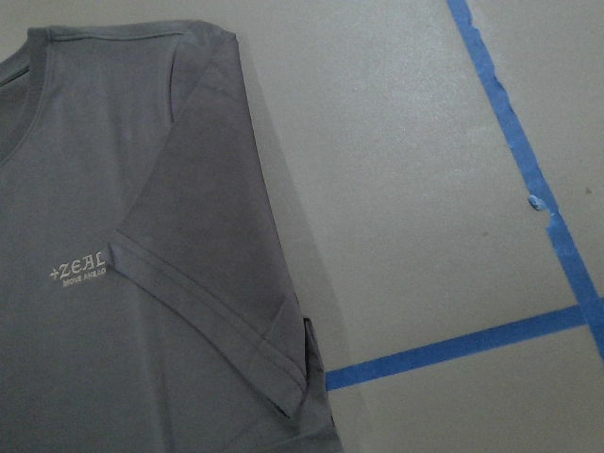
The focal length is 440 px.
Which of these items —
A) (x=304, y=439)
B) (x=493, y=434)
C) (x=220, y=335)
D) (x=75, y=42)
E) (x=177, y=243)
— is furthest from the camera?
(x=75, y=42)

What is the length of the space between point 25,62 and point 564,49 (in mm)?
399

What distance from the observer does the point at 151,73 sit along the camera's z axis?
12.74 inches

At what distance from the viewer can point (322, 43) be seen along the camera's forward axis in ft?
0.951

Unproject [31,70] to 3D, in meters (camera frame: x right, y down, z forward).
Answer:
(-0.223, -0.127, 0.357)

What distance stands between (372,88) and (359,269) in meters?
0.114

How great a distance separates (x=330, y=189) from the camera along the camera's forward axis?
0.873 ft

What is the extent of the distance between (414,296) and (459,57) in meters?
0.146

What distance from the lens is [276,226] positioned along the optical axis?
272 mm

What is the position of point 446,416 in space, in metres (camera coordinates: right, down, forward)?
(0.073, 0.097, 0.222)

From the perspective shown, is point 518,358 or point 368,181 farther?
point 368,181

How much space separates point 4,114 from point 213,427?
11.91 inches

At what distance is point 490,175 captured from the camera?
0.242 m

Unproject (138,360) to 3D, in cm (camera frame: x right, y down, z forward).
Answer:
(-10.4, 8.5, 27.4)

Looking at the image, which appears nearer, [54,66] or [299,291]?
[299,291]

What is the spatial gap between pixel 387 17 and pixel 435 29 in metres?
0.032

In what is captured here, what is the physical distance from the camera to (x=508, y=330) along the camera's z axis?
223 mm

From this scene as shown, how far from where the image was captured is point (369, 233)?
25.3cm

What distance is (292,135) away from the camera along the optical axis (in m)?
0.281

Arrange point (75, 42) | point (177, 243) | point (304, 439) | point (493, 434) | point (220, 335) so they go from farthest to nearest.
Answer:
point (75, 42) > point (177, 243) > point (220, 335) > point (304, 439) > point (493, 434)

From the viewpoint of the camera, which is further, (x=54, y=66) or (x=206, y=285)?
(x=54, y=66)

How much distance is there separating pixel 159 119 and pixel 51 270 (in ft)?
0.431

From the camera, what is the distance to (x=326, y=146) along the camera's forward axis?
273 mm
